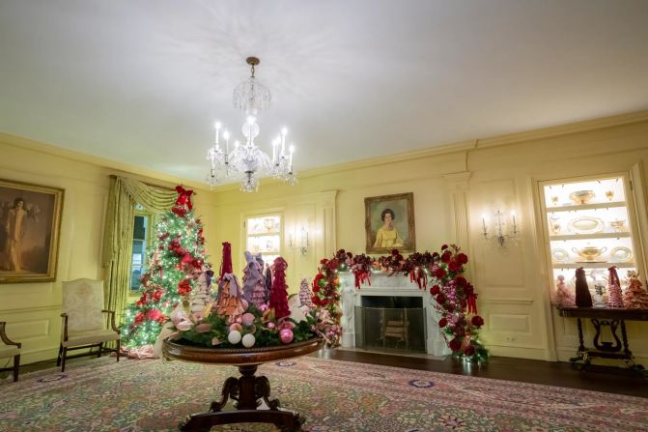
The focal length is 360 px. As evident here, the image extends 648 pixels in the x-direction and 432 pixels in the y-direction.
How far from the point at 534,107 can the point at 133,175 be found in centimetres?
601

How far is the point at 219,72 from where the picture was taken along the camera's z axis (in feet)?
10.9

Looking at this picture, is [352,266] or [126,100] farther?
[352,266]

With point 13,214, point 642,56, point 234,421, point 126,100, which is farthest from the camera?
point 13,214

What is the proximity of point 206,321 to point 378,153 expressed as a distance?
156 inches

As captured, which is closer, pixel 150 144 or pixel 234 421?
pixel 234 421

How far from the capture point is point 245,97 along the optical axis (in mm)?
3535

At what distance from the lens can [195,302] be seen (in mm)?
2617

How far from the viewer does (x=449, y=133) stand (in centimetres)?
488

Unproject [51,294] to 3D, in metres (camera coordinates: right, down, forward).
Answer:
(-3.74, 1.08, 4.98)

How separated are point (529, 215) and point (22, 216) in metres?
6.70

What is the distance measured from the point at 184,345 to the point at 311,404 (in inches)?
51.8

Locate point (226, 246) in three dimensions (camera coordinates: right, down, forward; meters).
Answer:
(-0.78, 0.25, 2.89)

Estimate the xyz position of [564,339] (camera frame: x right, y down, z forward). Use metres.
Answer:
(2.99, 1.54, 4.51)

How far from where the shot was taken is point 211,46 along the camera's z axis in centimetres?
295

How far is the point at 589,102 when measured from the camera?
13.3 ft

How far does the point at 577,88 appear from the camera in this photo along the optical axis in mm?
3709

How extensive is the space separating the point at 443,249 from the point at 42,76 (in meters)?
4.90

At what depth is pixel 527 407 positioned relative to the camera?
2961mm

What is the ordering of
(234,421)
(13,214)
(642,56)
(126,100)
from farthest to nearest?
(13,214) → (126,100) → (642,56) → (234,421)

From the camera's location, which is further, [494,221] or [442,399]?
[494,221]

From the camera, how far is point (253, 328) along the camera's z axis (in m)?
2.39

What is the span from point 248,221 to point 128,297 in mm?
2493
